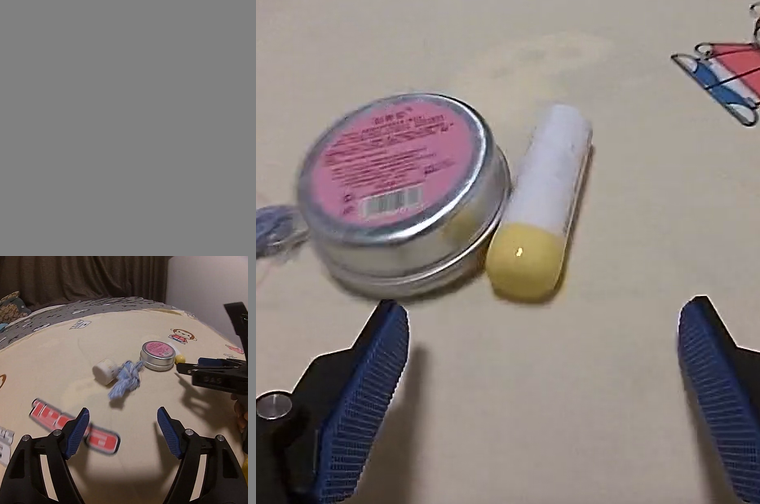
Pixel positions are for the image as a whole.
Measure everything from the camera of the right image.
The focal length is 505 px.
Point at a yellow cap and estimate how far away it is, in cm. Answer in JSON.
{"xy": [526, 264], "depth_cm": 13.4}
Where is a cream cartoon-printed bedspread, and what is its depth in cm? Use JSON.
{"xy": [705, 235], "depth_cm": 15.0}
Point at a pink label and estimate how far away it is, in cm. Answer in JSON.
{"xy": [403, 203], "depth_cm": 13.6}
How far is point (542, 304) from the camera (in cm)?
13.9
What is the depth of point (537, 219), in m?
0.140
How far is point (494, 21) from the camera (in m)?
0.249
